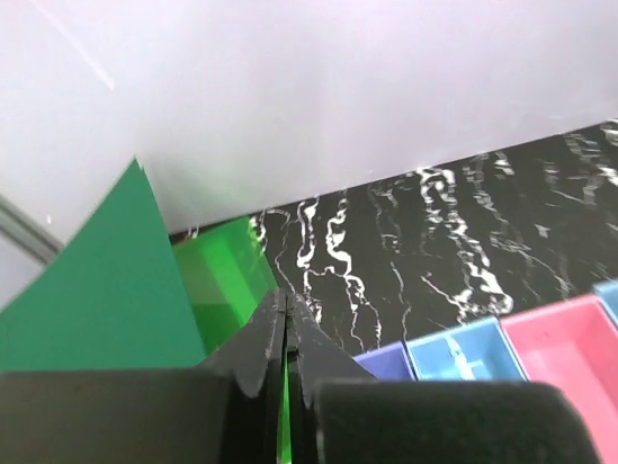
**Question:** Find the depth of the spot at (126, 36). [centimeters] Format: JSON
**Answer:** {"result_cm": 39.6}

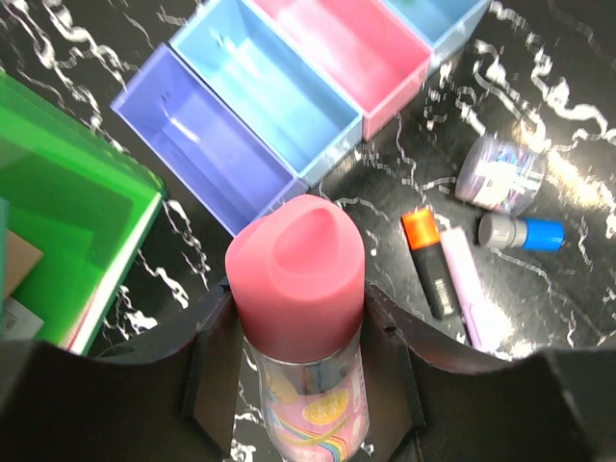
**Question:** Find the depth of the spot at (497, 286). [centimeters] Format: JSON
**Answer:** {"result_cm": 35.5}

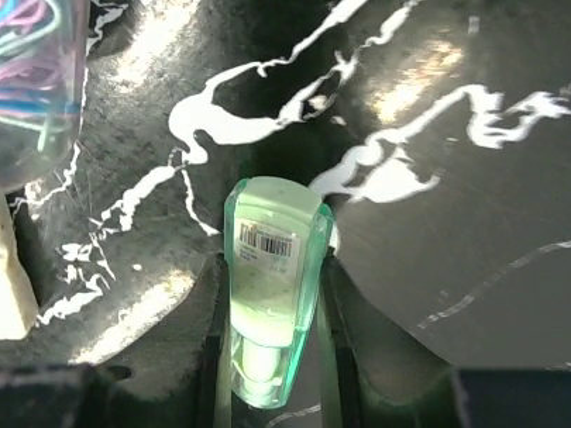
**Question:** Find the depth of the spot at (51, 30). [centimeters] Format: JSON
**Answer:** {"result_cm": 8.4}

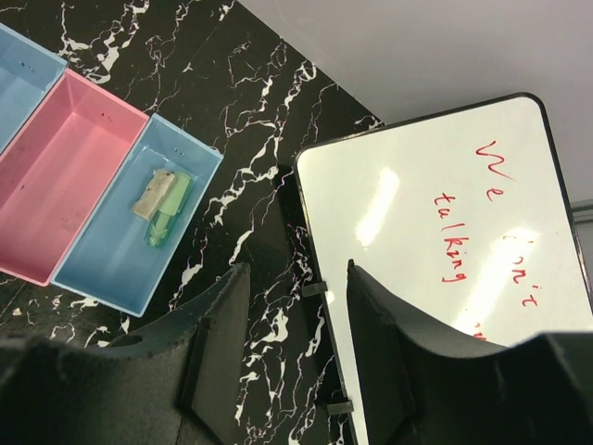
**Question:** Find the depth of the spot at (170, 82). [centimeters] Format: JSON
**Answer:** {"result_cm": 42.0}

